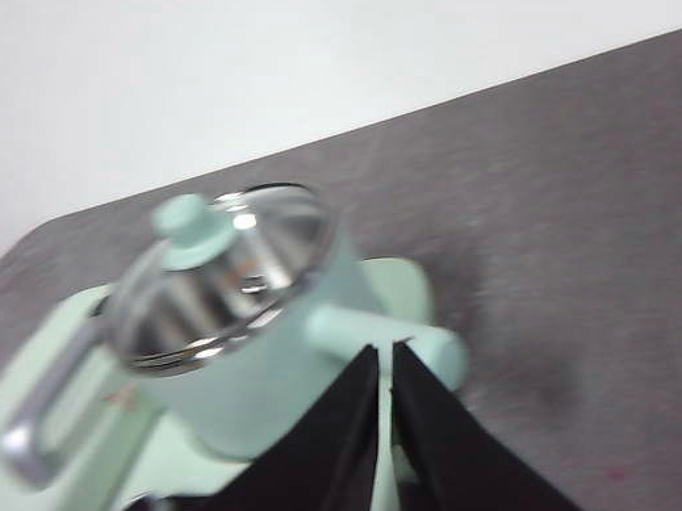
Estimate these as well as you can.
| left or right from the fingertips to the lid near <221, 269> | left |
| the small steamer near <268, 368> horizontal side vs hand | left |
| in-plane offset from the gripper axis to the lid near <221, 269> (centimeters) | 10 left / 8 down |
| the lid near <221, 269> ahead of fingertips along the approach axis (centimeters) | 22 |
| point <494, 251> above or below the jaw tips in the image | above |
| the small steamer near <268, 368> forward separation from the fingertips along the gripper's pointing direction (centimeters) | 16 |
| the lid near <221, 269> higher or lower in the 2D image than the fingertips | higher |
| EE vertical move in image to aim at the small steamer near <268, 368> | down |
